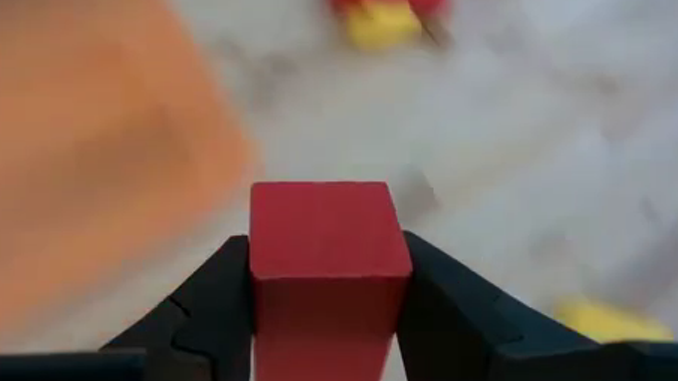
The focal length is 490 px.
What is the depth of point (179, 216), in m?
0.256
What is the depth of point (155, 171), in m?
0.258
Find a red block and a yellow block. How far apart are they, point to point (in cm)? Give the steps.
Red block: pixel (330, 264), depth: about 8.9 cm
Yellow block: pixel (383, 24), depth: about 28.7 cm
Offset across the image: about 11.9 cm
Depth offset = 28.7 - 8.9 = 19.8 cm
Total distance = sqrt(offset across the image^2 + depth offset^2) = sqrt(11.9^2 + 19.8^2) = 23.1 cm
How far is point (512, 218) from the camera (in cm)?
31.2
